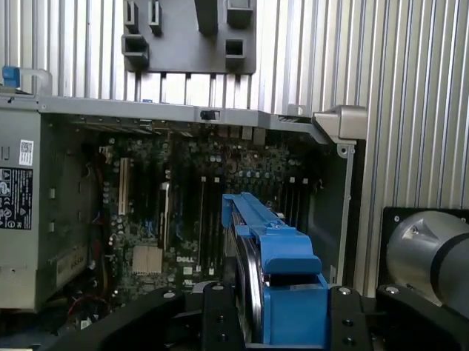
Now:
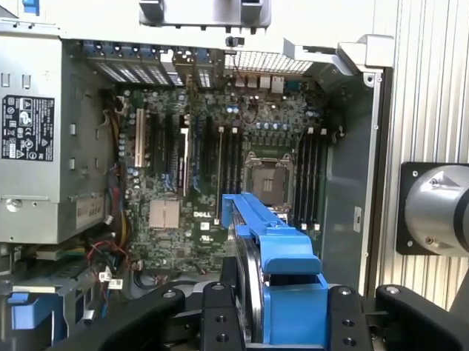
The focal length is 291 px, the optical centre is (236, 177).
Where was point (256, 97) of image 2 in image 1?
[239, 146]
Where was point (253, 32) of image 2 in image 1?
[237, 82]
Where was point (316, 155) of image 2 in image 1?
[298, 202]
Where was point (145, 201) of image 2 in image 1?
[129, 246]
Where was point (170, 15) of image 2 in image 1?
[155, 62]
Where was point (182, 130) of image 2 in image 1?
[163, 185]
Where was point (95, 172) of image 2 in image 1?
[78, 224]
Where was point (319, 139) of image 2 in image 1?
[301, 188]
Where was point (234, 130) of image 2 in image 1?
[216, 180]
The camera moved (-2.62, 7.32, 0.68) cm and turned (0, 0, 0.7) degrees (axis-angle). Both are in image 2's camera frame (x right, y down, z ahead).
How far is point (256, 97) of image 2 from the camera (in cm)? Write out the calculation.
In image 1: (239, 146)
Lens distortion: small
Without the rotation = (239, 146) rotated by (0, 0, -0.7) degrees = (239, 146)
Parallax in y = 146 - 97 = 49 px
Pixels from centre = 146 - 177 = -31 px
Depth = (focal length * move down - pixels from centre * move ahead) / parallax = (291 * 7.32 - (-31) * 0.68) / 49 = (2130.12 - (-21.08)) / 49 = 2151.2 / 49 = 43.9 cm
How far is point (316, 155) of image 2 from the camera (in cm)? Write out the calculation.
In image 1: (298, 202)
Lens distortion: small
Without the rotation = (298, 202) rotated by (0, 0, -0.7) degrees = (298, 201)
Parallax in y = 201 - 155 = 46 px
Pixels from centre = 201 - 177 = 24 px
Depth = (focal length * move down - pixels from centre * move ahead) / parallax = (291 * 7.32 - 24 * 0.68) / 46 = (2130.12 - 16.32) / 46 = 2113.8 / 46 = 46.0 cm
